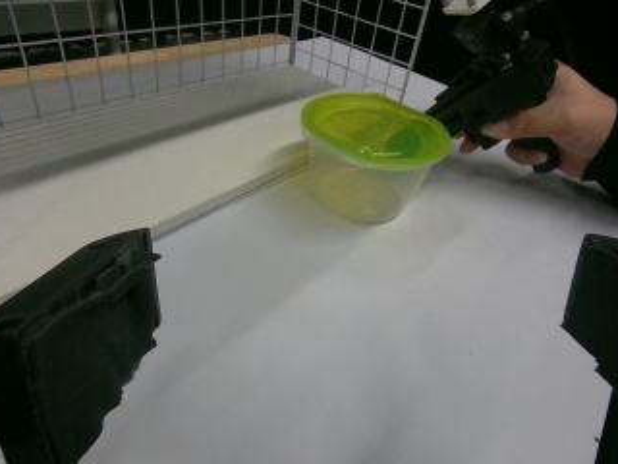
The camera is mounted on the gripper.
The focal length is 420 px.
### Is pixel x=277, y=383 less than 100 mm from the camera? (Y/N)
N.

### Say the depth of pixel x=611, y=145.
That's 321 mm.

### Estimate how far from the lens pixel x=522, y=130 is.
Close to 320 mm.

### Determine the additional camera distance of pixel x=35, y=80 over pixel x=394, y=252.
It's 100 mm deeper.

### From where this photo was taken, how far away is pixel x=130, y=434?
173 mm from the camera.

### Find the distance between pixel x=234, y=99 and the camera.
I'd estimate 400 mm.

